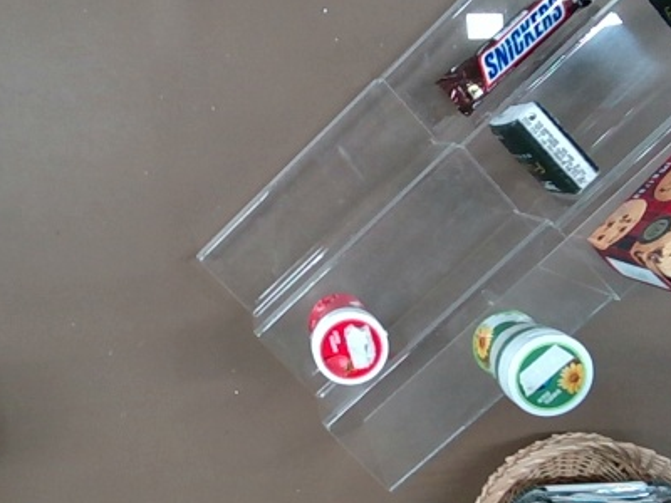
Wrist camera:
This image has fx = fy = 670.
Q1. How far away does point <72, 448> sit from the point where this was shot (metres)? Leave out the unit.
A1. 0.63

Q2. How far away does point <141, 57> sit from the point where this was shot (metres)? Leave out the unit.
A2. 0.58

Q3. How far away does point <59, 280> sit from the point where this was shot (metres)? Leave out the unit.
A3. 0.61

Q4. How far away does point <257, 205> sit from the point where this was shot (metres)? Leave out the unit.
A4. 0.61

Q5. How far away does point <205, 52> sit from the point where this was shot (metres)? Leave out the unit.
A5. 0.59

